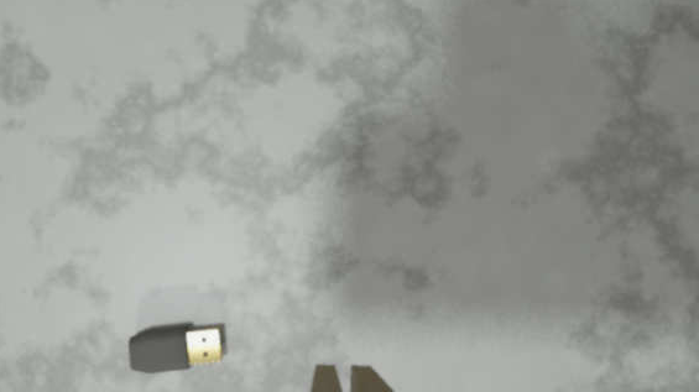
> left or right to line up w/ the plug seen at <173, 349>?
left
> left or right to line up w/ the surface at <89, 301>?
left
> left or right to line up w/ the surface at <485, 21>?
right
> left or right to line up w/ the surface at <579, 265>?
right
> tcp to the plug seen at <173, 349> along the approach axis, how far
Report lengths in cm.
approx. 5.9 cm
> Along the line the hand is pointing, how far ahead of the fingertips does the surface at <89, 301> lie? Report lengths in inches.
approx. 2.7 in
